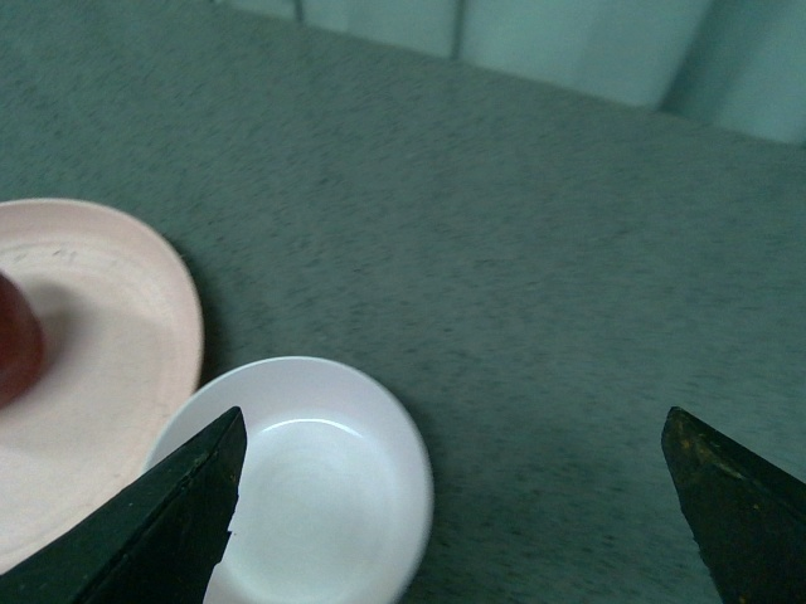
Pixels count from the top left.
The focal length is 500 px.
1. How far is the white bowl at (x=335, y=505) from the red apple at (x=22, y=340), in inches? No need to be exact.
~7 inches
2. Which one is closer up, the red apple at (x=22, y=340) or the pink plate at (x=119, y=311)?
the red apple
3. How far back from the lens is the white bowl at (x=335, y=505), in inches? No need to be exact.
~10 inches
